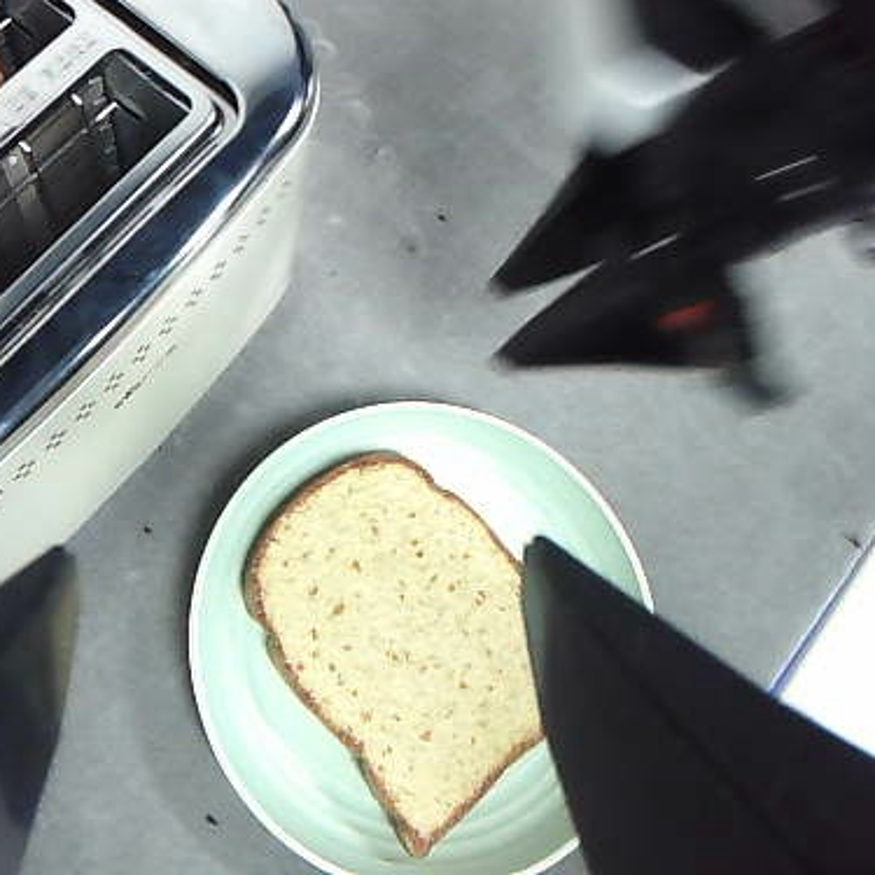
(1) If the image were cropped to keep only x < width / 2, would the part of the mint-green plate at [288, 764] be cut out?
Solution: no
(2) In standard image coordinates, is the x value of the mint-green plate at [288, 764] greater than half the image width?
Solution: no
